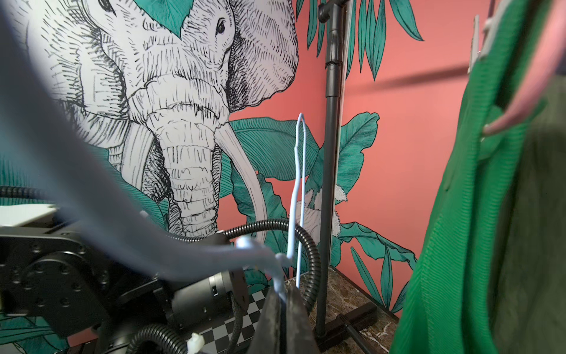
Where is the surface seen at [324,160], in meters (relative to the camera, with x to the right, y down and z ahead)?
(0.090, -0.041, 0.402)

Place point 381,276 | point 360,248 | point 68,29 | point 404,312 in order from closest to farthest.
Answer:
point 404,312 → point 68,29 → point 381,276 → point 360,248

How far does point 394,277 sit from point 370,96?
515 millimetres

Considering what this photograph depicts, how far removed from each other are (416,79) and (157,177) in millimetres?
697

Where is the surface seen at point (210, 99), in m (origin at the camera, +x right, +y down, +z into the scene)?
(-0.181, -0.198, 0.513)

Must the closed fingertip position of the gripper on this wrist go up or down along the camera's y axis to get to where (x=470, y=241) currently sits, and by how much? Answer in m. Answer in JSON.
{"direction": "up", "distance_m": 0.022}

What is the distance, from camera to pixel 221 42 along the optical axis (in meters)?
0.497

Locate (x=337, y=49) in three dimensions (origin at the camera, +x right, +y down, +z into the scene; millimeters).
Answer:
(100, -219, 351)

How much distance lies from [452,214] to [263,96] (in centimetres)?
55.3

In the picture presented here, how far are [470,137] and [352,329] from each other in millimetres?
548

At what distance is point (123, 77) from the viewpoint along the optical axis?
422mm

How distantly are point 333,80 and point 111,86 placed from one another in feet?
1.495

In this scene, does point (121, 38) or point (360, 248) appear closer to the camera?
point (121, 38)

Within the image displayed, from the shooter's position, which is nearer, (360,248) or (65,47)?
(65,47)

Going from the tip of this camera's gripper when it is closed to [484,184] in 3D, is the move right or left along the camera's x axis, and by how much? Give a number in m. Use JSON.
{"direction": "right", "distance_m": 0.095}

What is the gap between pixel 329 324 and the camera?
508mm

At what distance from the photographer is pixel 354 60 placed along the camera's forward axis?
66.3 centimetres

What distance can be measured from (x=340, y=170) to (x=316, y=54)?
0.379 meters

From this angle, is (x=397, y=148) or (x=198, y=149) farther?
(x=397, y=148)

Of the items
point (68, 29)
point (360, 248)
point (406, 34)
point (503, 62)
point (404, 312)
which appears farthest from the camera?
point (360, 248)

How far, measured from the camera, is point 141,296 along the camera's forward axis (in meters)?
0.154

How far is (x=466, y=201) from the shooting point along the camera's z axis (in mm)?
98

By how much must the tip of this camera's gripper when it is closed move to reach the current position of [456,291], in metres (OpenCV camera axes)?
(0.098, 0.006, 0.015)

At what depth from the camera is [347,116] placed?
0.698 m

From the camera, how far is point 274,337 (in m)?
0.068

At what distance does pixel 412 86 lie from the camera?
20.45 inches

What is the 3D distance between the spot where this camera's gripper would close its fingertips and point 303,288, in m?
0.374
